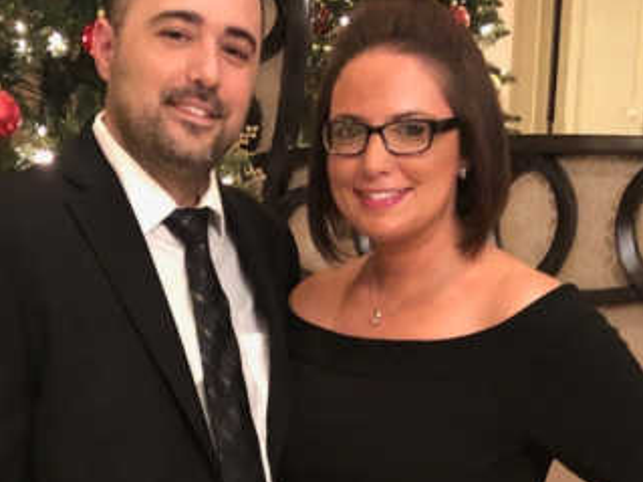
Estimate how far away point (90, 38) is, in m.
1.771
